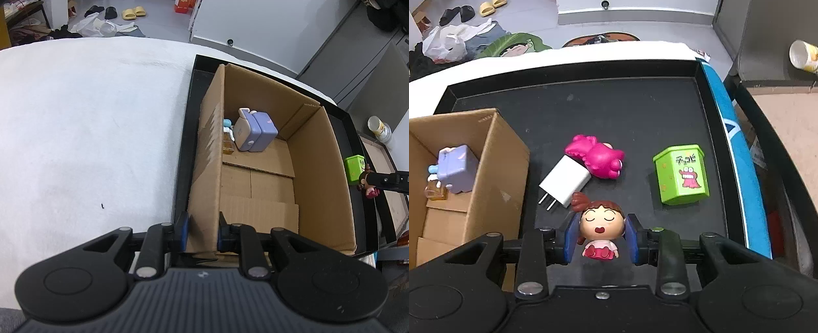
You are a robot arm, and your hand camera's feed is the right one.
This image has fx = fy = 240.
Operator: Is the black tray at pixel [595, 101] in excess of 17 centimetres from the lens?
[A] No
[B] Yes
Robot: B
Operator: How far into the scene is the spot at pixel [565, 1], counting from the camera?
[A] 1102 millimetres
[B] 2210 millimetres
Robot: A
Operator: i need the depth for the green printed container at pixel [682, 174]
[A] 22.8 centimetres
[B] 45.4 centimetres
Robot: A
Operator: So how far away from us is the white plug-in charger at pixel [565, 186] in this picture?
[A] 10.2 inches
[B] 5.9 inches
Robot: A
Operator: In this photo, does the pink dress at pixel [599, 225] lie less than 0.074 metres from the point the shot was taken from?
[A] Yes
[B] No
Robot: B
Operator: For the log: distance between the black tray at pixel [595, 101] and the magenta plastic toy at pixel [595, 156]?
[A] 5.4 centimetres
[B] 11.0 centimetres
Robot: B
